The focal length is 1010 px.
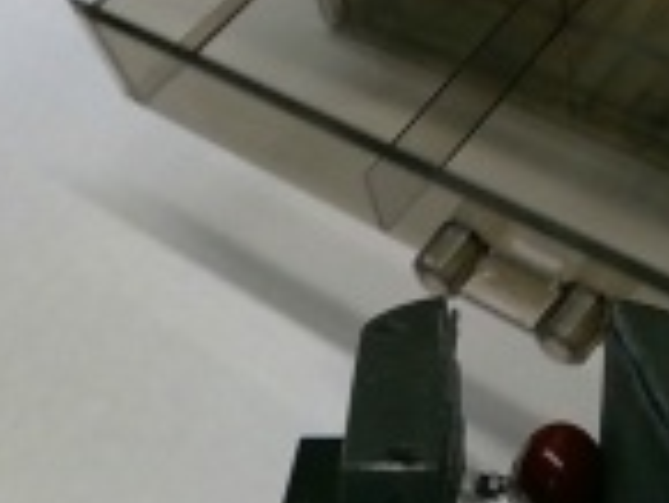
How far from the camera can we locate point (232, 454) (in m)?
0.210

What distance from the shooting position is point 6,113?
0.296 m

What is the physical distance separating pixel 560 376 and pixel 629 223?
0.044 metres

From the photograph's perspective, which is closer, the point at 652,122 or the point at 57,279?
the point at 652,122

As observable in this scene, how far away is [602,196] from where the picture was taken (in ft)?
0.767

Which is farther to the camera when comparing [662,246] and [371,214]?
[662,246]

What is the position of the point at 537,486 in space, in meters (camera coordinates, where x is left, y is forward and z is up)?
(-0.019, 0.092, -0.022)

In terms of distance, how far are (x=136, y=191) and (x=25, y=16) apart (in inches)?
3.64

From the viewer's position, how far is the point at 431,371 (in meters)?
0.086

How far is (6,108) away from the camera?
0.297 metres

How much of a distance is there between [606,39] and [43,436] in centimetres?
14.9

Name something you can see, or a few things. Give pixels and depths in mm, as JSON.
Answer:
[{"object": "red bead", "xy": [560, 473], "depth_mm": 91}]

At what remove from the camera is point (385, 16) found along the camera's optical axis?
269 millimetres

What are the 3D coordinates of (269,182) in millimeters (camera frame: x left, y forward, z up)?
(15, 258, 17)

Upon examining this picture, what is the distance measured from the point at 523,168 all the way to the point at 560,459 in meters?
0.159

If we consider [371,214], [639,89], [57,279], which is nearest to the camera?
[371,214]

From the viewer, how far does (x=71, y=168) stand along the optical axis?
0.904 ft

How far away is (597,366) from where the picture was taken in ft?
0.673
